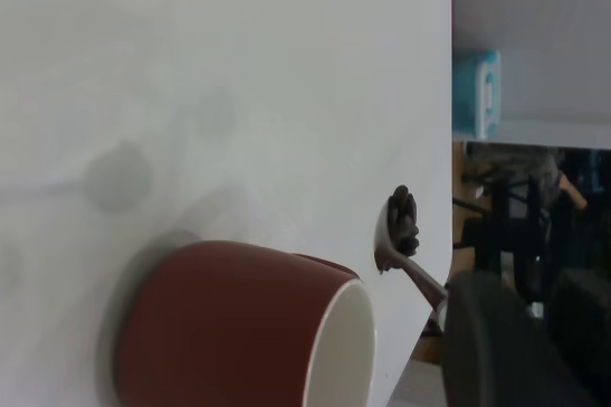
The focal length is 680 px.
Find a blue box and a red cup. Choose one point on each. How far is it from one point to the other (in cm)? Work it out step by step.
Blue box: at (479, 92), depth ~ 144.5 cm
Red cup: at (220, 338), depth ~ 25.5 cm
Offset across the image ~ 52.2 cm
Depth offset = 144.5 - 25.5 = 119.0 cm
Total distance = sqrt(offset across the image**2 + depth offset**2) = sqrt(52.2**2 + 119.0**2) = 129.9 cm
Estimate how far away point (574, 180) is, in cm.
376.9
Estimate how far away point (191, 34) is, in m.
0.312
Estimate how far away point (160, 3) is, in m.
0.291
